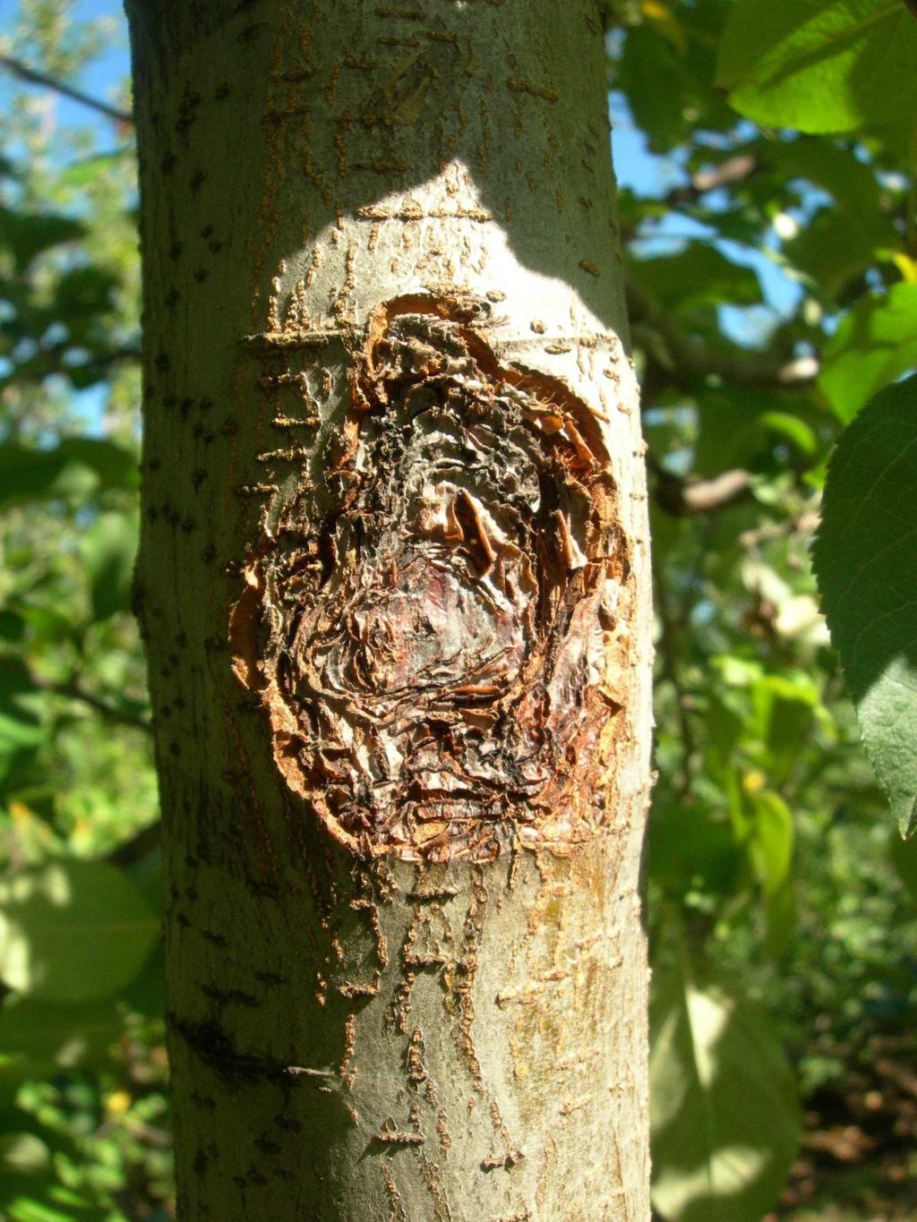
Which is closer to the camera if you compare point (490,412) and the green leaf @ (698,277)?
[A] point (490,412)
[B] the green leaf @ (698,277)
A
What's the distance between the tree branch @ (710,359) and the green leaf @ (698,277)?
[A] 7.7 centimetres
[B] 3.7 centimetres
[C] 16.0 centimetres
B
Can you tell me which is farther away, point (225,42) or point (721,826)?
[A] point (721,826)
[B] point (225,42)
A
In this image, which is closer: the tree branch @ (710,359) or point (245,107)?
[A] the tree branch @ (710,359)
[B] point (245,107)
B
